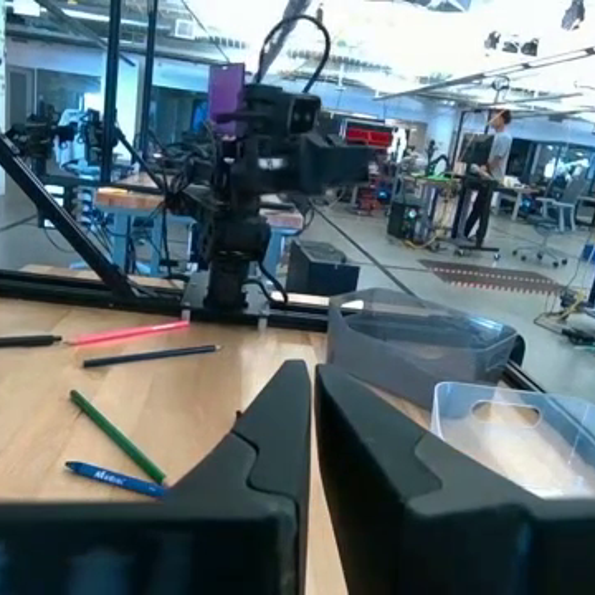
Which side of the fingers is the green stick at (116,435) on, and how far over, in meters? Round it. Should be 0.14 m left.
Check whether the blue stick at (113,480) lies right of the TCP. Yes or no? no
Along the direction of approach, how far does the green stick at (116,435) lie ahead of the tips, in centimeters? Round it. That'd be 28 cm.
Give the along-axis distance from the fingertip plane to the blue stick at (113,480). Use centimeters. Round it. I'd say 22 cm.
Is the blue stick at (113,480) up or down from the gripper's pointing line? Move the gripper down.
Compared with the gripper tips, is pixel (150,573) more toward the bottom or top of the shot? Pixel (150,573) is nearer the bottom of the shot than the gripper tips.
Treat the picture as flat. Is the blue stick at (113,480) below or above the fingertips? The blue stick at (113,480) appears below the fingertips in the picture.
